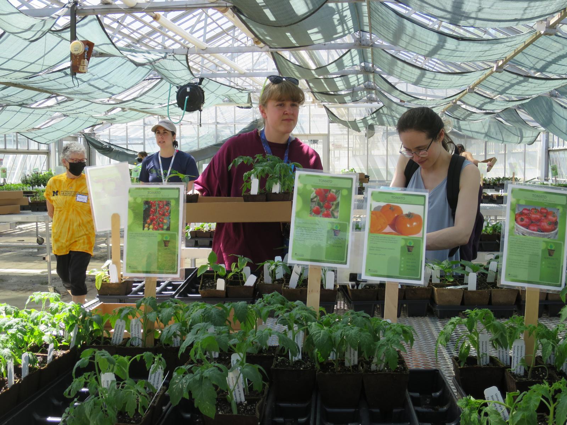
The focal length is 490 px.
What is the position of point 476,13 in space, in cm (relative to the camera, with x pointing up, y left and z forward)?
(159, -154, 390)

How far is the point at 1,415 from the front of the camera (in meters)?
1.13

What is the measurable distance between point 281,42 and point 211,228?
2.15 meters

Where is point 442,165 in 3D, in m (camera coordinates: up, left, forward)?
(0.19, -0.65, 2.00)

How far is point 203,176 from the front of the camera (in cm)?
239

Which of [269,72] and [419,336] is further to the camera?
[269,72]

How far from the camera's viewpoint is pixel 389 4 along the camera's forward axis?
968 centimetres

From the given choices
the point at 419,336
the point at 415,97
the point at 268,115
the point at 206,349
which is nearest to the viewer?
the point at 206,349

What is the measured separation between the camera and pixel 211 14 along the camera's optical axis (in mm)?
12031

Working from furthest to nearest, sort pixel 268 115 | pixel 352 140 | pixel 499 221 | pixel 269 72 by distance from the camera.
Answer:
pixel 352 140, pixel 269 72, pixel 499 221, pixel 268 115

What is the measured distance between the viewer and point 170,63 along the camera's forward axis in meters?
7.79

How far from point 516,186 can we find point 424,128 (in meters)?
0.65

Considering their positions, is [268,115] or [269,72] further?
[269,72]

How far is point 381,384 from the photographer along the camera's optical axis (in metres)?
1.16

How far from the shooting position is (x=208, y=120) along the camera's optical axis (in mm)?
18125

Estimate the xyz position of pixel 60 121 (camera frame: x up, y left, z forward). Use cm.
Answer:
(239, 584, 1279)

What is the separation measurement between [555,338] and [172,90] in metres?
10.4

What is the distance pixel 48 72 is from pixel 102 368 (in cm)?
723

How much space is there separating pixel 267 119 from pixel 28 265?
6621mm

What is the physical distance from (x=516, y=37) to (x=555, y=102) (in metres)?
4.23

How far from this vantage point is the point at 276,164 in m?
2.03

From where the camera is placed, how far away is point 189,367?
118 cm

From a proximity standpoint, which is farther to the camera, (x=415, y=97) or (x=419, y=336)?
(x=415, y=97)
